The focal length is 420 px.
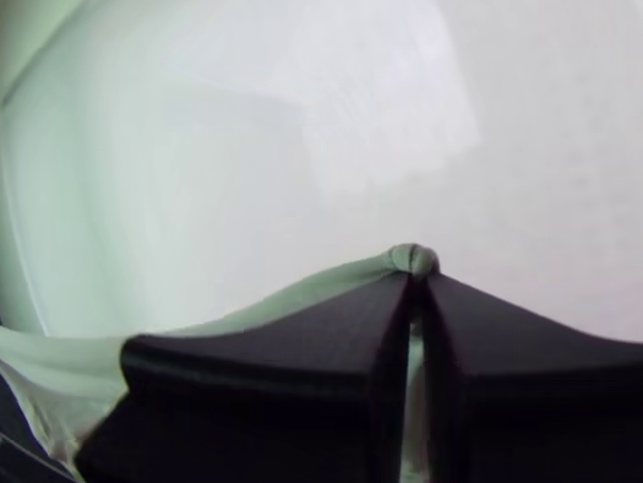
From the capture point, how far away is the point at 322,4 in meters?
0.48

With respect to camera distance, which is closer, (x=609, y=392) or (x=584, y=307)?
(x=609, y=392)

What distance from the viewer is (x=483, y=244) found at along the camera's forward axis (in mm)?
469

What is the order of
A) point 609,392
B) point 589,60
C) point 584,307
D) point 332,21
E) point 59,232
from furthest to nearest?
point 59,232 > point 332,21 > point 584,307 > point 589,60 > point 609,392

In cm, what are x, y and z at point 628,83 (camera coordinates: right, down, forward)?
(33.5, -16.7, 34.9)

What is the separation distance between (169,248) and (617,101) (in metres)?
0.69

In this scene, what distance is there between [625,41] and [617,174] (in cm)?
15.7

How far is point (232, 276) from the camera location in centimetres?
63.5

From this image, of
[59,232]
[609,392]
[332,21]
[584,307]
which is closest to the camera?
[609,392]

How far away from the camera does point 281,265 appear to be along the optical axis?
59.2 centimetres

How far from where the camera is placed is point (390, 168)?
1.618 feet

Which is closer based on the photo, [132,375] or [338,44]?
[132,375]

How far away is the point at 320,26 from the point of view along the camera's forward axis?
0.48m

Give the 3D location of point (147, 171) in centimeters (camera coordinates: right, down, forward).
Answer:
(-30.0, -10.6, 66.7)

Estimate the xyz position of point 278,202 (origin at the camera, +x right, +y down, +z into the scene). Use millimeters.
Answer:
(-58, -51, 569)

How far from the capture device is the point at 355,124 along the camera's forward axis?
49.7 cm

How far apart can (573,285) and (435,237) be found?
180 millimetres

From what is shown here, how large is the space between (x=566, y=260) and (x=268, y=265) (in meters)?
0.39

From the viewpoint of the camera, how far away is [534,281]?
17.84 inches

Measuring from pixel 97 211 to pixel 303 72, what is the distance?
523 mm

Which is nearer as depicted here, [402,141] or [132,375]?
[132,375]

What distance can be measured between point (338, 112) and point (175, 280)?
40.3 cm

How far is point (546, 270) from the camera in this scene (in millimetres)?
444
